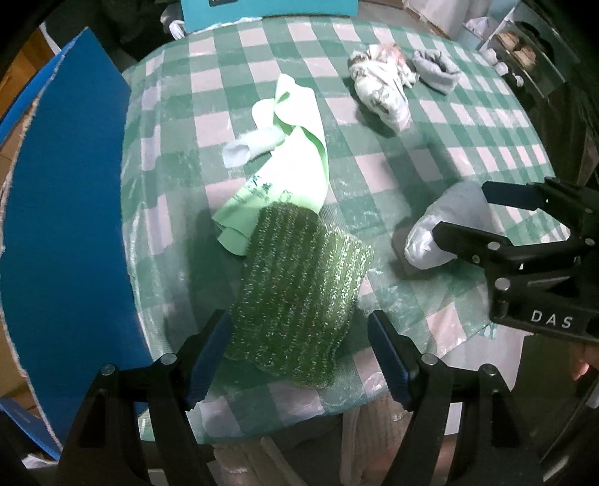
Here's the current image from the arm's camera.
range the small white scrap @ (x=251, y=146) to the green-checked table @ (x=378, y=172) = 4.1 inches
range the light green cloth @ (x=295, y=175) to the sparkly green knitted cloth @ (x=295, y=292) = 3.0 inches
range pixel (x=374, y=362) to pixel (x=393, y=225) = 4.0 inches
range pixel (x=357, y=329) to pixel (x=298, y=311) = 1.7 inches
range pixel (x=230, y=301) to pixel (x=228, y=436) = 4.0 inches
depth excess of the green-checked table @ (x=378, y=172) over pixel (x=230, y=301) = 1.5 inches
depth of pixel (x=374, y=362) = 5.3 inches
